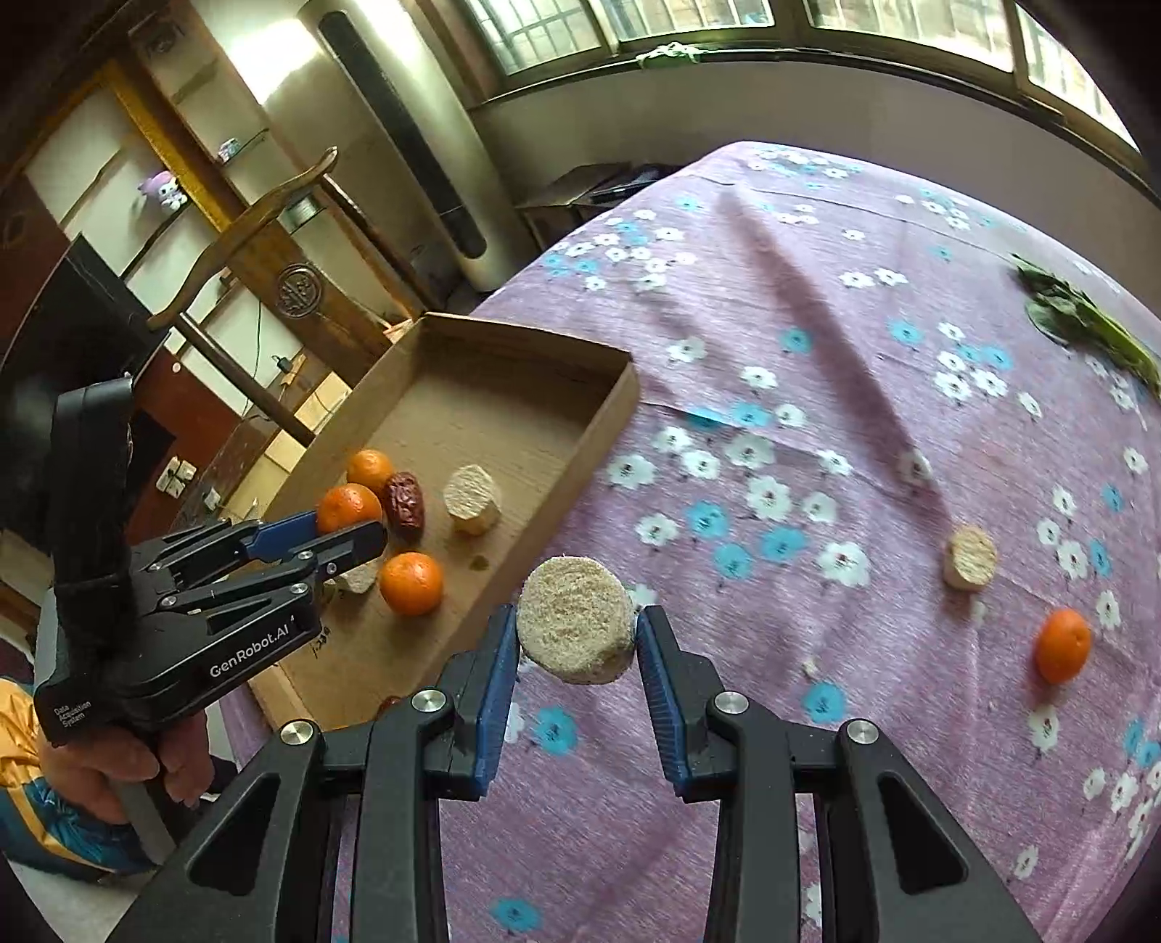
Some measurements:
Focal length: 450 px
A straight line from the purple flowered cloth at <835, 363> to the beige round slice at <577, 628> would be 23 cm long.
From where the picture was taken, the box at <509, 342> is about 31 cm away.
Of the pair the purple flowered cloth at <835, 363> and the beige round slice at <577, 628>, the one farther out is the purple flowered cloth.
